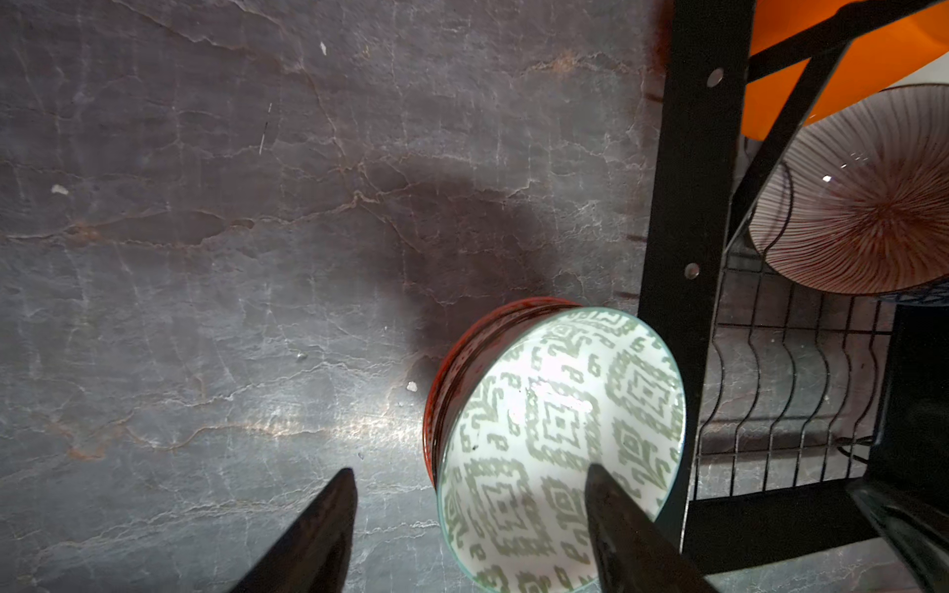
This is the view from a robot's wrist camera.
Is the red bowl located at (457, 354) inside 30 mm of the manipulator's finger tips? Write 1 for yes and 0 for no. 0
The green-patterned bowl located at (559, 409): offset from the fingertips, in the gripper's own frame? 49 mm right, then 49 mm down, then 76 mm forward
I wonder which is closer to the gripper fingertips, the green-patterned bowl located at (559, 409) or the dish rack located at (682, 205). The green-patterned bowl
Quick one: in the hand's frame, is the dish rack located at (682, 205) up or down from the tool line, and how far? 45 mm up
